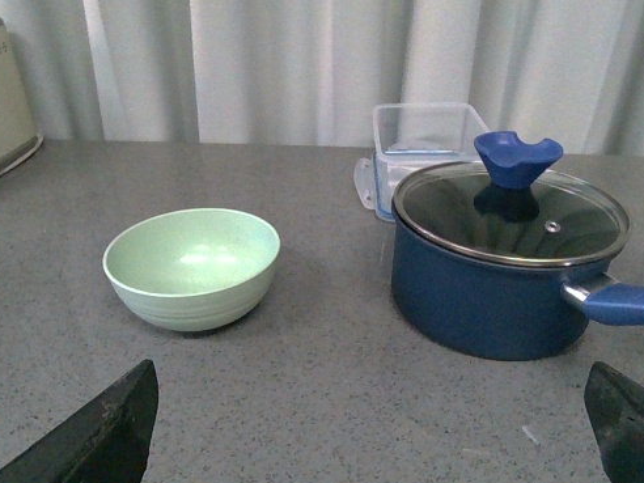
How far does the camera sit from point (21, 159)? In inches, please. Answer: approx. 28.3 inches
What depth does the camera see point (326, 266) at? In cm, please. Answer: approx. 48.9 centimetres
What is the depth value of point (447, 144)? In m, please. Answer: approx. 0.757 metres
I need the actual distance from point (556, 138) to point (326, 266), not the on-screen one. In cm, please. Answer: approx. 46.1 centimetres
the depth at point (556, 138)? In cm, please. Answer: approx. 75.5 centimetres
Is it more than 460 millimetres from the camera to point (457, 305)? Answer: no
